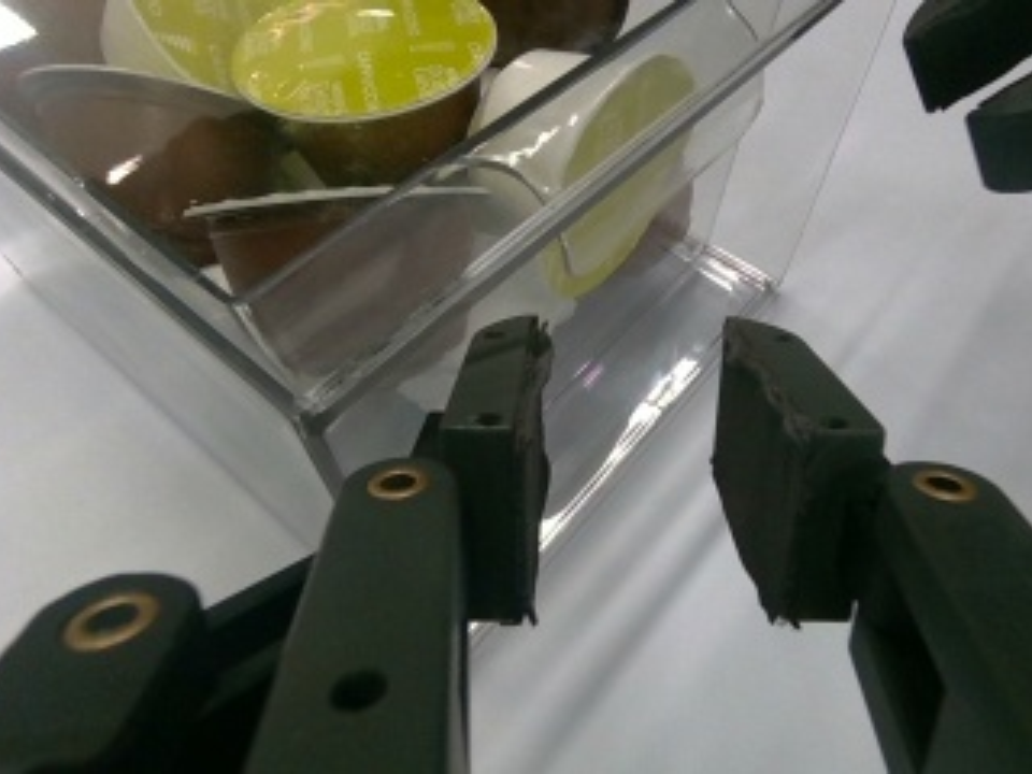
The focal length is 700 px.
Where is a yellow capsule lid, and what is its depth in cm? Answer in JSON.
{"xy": [343, 59], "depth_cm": 13.9}
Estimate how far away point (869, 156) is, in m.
0.272
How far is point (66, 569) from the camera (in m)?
0.169
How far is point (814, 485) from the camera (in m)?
0.068
